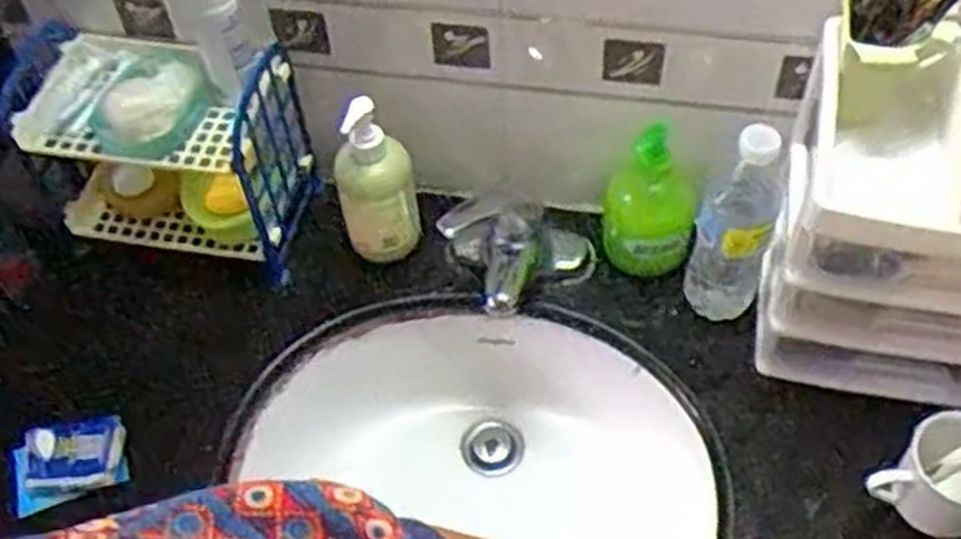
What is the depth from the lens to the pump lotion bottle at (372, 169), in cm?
93.2
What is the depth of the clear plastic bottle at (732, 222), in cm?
86.1
